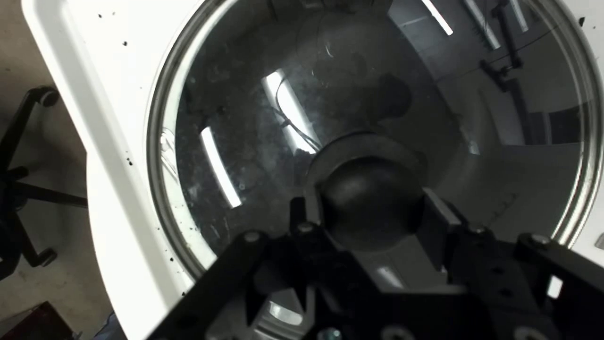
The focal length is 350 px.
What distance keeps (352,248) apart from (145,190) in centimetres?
31.1

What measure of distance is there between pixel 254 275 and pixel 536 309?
73 millimetres

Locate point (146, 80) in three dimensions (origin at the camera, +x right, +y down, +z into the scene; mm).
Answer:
(-154, -89, 342)

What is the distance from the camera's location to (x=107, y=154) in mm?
366

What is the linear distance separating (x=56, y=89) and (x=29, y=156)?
1.101 ft

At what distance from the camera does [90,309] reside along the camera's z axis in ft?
5.588

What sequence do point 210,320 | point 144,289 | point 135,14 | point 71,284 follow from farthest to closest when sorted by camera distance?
point 71,284
point 144,289
point 135,14
point 210,320

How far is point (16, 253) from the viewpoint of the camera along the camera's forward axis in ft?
4.131

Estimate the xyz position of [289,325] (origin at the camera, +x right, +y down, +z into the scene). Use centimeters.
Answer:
(-0.8, 10.2, 22.9)

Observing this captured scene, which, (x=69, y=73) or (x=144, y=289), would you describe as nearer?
(x=69, y=73)

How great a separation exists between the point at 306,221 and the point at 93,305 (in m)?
1.974

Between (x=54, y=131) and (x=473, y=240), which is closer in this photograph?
(x=473, y=240)

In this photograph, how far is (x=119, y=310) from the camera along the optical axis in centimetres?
45.5

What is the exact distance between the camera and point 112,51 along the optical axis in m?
0.338

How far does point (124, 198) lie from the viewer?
0.381 m

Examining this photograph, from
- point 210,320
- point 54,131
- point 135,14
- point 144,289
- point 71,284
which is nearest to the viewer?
point 210,320

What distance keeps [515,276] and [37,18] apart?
0.407 m

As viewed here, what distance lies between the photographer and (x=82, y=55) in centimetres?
34.3

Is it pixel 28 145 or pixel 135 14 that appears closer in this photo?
pixel 135 14

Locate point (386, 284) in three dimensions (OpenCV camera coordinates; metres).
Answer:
(0.051, 0.069, 0.211)

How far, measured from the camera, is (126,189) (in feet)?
1.256

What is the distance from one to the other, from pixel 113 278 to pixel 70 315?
1700mm

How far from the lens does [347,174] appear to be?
0.154 meters
